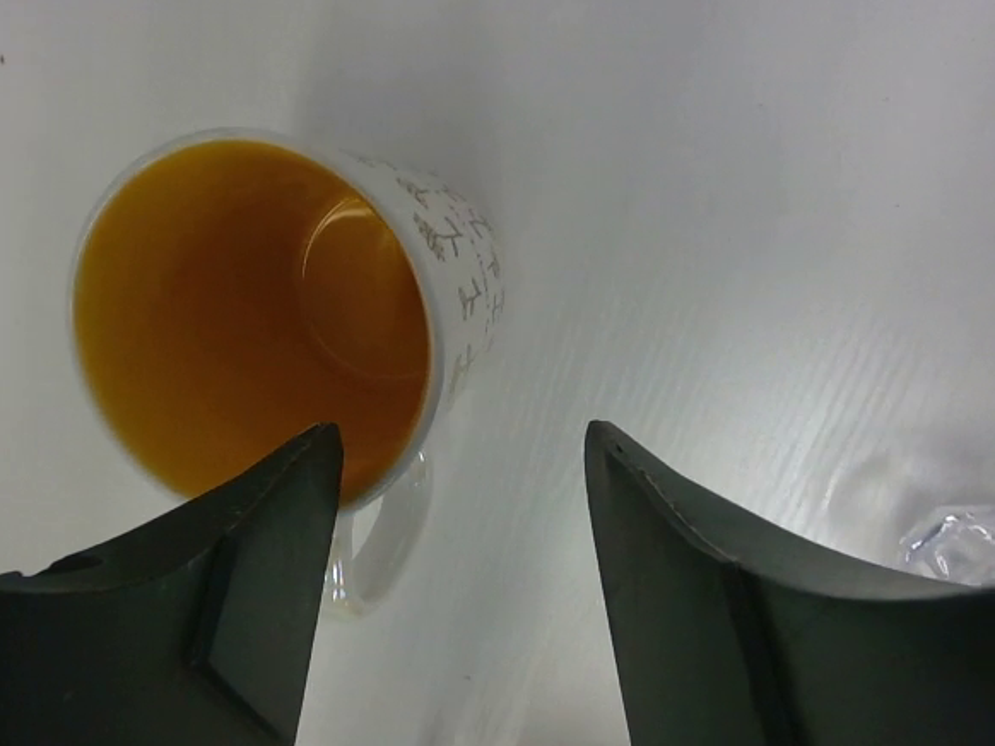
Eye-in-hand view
Query: With the camera looking straight north, which compass direction, west or east, leads from the white mug seen at (445, 240) toward the tan mug seen at (274, 284)?
A. west B. east
Result: A. west
Query: Which direction should the white mug seen at (445, 240) be nudged, right or left, to bring it sideways toward the tan mug seen at (274, 284) in the picture?
A. left B. right
Result: A. left
